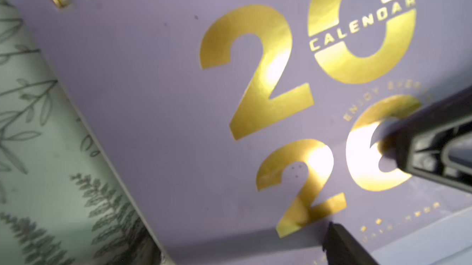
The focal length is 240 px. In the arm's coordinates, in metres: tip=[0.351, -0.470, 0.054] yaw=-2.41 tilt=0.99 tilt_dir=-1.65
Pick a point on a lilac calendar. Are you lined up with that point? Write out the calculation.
Lilac calendar: at (246, 39)
Going straight down, the gripper lands at: (241, 234)
Gap right in the picture ≈ -0.029 m (measured parallel to the ground, though from here the point appears right of the landing spot)
Gap up in the picture ≈ 0.061 m
Picture right, in the arm's axes = (cos(yaw), sin(yaw)) = (cos(-2.41), sin(-2.41)) = (-0.744, -0.668)
Picture up, in the arm's axes = (-sin(yaw), cos(yaw)) = (0.668, -0.744)
Move = gap right * picture right + gap up * picture up = -0.029 * (-0.744, -0.668) + 0.061 * (0.668, -0.744) = (0.062, -0.026) m
New position = tip + move = (0.351, -0.470) + (0.062, -0.026) = (0.413, -0.496) m
Length of the move = sqrt(0.062^2 + (-0.026)^2) = 0.067 m
Lined up (within 0.02 m)? 0.067 >= 0.02, so no
